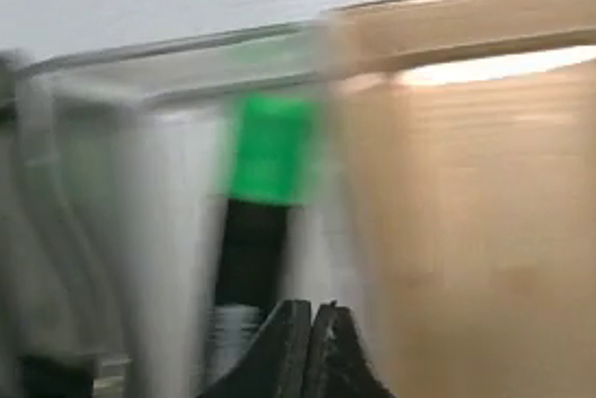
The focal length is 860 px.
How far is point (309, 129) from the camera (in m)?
0.267
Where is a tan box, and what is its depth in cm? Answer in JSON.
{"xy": [510, 112], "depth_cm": 26.2}
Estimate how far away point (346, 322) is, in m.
0.132
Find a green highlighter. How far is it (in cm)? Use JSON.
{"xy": [272, 142], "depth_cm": 26.1}
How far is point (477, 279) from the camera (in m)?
0.269
